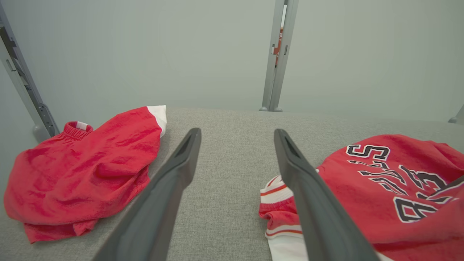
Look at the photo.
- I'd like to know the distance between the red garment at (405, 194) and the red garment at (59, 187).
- approximately 368 mm
